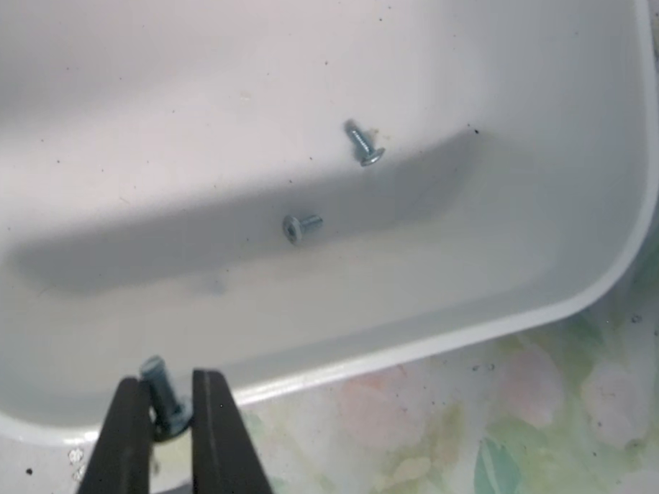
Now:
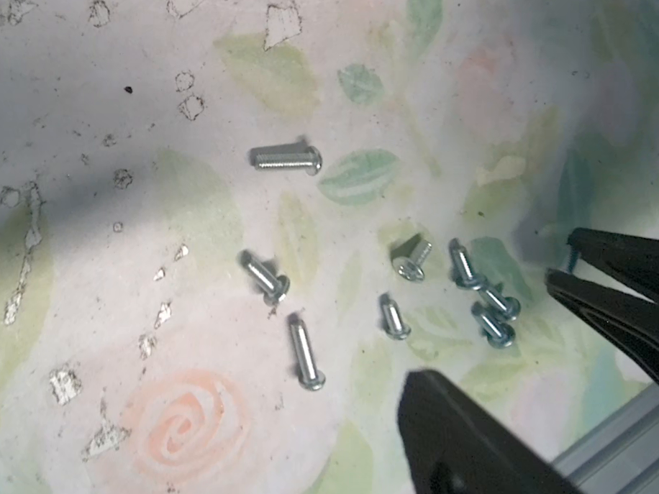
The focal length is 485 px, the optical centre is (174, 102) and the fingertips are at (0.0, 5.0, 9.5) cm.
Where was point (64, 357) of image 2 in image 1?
out of view
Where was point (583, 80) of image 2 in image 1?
[488, 373]
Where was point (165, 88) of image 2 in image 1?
[59, 464]
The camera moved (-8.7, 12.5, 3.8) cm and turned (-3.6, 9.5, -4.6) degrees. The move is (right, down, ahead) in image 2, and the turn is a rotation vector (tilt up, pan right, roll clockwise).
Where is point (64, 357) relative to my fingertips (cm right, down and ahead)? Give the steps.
In image 1: out of view, so can't triangulate
Depth ≈ 15.3 cm
Right of the camera ≈ -3.5 cm
Down from the camera ≈ 7.5 cm
From the fingertips = (right, down, depth) - fingertips = (-3.5, 7.5, 15.3) - (0.0, 5.0, 9.5) = (-3.5, 2.5, 5.8) cm
Would the fingertips close on that exact spot? no
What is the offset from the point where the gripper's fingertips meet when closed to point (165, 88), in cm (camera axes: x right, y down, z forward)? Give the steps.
In image 1: (59, 464)
Lens distortion: small, but non-square pixels can throw off triangulation
Depth ≈ 15.7 cm
Right of the camera = (x - centre x) × depth / focal length = (165 - 174) × 15.7 / 485 = -0.3 cm
Down from the camera = (y - centre y) × depth / focal length = (88 - 102) × 15.7 / 485 = -0.5 cm
From the fingertips = (right, down, depth) - fingertips = (-0.3, -0.5, 15.7) - (0.0, 5.0, 9.5) = (-0.3, -5.5, 6.2) cm
Would the fingertips close on that exact spot? no
